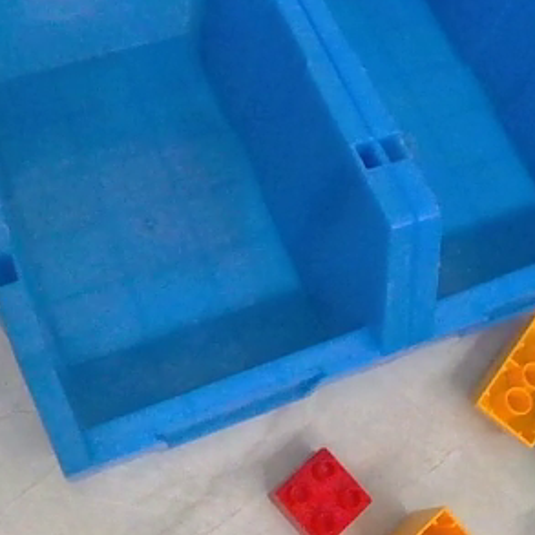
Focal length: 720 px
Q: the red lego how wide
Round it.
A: 3 cm
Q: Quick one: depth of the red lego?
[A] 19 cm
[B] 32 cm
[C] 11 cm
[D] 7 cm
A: B
